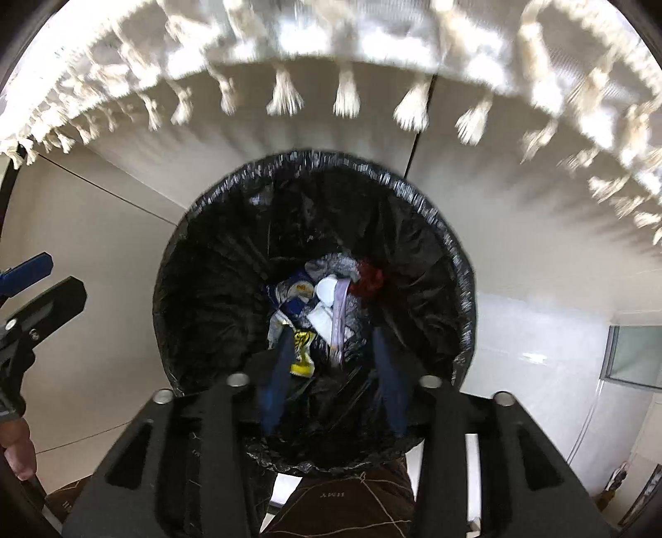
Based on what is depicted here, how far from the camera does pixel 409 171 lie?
0.192 m

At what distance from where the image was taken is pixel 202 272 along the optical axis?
238mm

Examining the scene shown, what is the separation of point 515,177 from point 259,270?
0.304 metres

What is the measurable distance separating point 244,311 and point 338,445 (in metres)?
0.213

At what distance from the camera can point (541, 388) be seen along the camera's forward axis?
68.6cm

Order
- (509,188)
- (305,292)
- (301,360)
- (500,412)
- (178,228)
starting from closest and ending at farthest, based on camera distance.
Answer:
(500,412) < (509,188) < (178,228) < (301,360) < (305,292)

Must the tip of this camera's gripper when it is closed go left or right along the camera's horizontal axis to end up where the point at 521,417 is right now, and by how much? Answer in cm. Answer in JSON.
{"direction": "right", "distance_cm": 5.5}

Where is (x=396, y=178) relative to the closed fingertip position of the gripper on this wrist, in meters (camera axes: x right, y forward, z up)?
(0.044, 0.054, 0.106)

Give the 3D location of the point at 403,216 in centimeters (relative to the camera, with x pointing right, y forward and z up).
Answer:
(5.4, 20.3, 4.4)

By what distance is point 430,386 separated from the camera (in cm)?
7.4

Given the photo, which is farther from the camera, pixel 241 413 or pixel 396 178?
pixel 396 178

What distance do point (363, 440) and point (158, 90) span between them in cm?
30.1

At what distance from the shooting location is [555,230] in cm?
18.7

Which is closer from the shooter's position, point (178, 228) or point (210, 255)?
point (178, 228)

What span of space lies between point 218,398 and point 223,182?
7.33 inches

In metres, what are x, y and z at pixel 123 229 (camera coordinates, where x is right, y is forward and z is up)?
(-0.379, 0.329, 0.071)

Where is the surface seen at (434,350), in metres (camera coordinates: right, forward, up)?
(0.086, 0.207, -0.071)

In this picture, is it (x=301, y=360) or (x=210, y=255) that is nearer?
(x=210, y=255)

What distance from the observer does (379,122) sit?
145 mm

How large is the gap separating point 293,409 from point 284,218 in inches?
8.25

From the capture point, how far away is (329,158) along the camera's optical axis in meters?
0.186

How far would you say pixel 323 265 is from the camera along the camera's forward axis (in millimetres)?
398

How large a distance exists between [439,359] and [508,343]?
764mm

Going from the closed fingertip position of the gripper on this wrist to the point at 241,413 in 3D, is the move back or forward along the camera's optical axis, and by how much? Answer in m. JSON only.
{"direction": "back", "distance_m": 0.063}

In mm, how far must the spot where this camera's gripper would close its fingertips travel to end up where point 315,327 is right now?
299

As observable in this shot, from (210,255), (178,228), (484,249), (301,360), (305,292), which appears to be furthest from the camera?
(305,292)

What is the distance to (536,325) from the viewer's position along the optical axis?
71.7 cm
